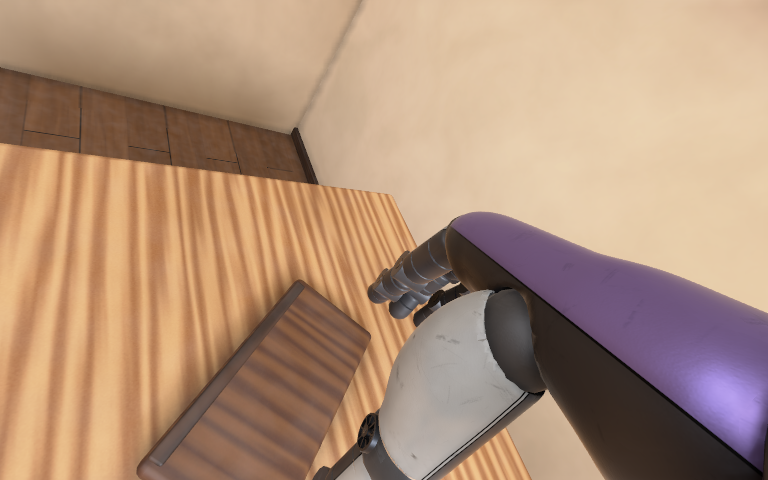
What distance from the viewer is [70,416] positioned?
0.843 feet

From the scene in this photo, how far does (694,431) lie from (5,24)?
6.073ft

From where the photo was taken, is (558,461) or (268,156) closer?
(558,461)

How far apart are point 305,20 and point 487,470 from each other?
1.691m

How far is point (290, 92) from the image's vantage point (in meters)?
1.700

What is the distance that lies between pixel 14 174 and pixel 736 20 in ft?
3.672

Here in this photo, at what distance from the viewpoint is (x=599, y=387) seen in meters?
0.083

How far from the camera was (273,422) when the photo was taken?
318 mm

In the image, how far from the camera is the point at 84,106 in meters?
1.283

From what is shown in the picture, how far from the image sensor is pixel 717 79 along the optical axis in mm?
624

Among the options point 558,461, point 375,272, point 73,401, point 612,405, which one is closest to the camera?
point 612,405

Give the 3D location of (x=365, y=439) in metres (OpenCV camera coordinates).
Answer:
(-0.009, 0.093, 0.152)

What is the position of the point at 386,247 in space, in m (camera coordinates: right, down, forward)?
(0.005, 0.014, 0.596)

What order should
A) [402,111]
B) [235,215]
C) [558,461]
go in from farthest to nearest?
1. [402,111]
2. [558,461]
3. [235,215]

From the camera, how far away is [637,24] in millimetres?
717

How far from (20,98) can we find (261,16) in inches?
36.01

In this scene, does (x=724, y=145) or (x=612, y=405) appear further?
(x=724, y=145)

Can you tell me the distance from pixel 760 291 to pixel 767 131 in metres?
0.285

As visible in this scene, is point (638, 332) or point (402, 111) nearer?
point (638, 332)

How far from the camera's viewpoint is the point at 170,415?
0.291 metres

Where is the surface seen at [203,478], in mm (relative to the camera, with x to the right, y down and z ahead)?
(-148, 195, 267)

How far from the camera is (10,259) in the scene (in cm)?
29.0

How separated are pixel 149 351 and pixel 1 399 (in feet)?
0.302
